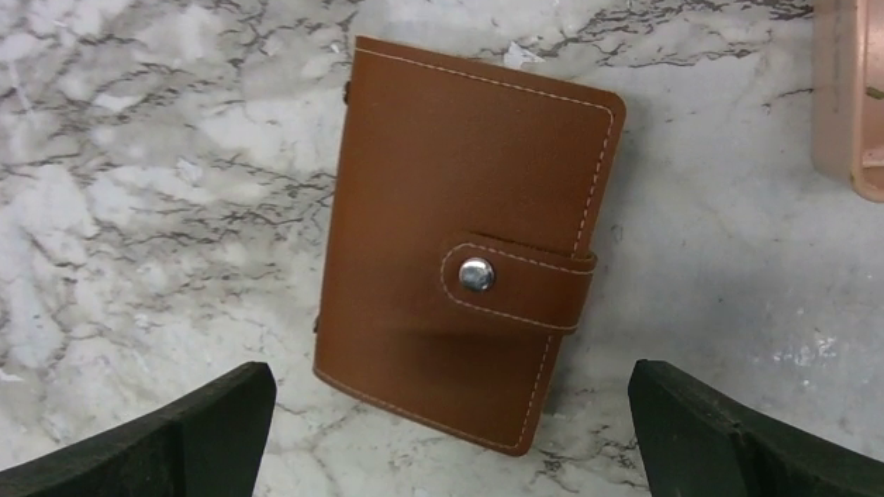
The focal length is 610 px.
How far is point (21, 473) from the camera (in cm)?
7.9
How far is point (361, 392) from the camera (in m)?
0.189
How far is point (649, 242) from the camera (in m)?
0.168
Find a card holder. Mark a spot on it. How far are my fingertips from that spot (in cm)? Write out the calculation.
Where the fingertips would meet: at (452, 374), depth ~ 14.9 cm
Card holder: at (477, 149), depth ~ 15.7 cm
Forward = object depth - fingertip depth = 15.7 - 14.9 = 0.8 cm
Right of the fingertips ~ 0.6 cm
Down from the fingertips ~ -5.7 cm
Distance = sqrt(forward**2 + right**2 + down**2) = sqrt(0.8**2 + 0.6**2 + (-5.7)**2) = 5.8 cm
